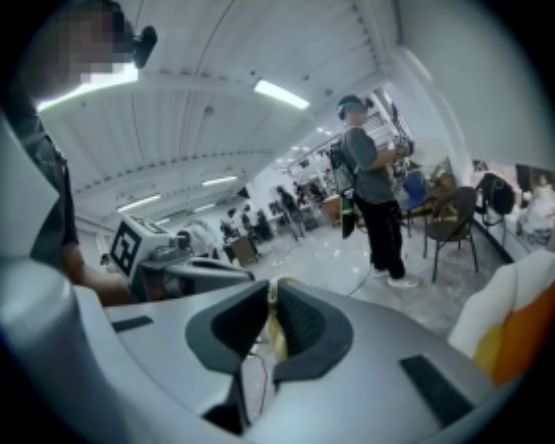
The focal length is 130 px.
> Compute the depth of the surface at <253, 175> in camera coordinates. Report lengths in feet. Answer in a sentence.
I'd estimate 15.7 feet.
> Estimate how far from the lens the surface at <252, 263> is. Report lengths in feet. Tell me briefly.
10.8 feet or so.
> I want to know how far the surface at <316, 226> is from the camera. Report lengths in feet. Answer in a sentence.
The surface at <316, 226> sits about 13.3 feet away.
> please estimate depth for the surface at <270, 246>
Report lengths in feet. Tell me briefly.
13.4 feet.
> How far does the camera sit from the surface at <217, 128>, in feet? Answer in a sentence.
Its depth is about 7.2 feet.
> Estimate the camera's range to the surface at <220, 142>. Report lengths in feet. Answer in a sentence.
The depth is 8.7 feet.
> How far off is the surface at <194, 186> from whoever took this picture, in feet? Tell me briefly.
Close to 13.7 feet.
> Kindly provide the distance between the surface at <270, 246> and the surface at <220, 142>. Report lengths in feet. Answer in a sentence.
That's roughly 10.5 feet.
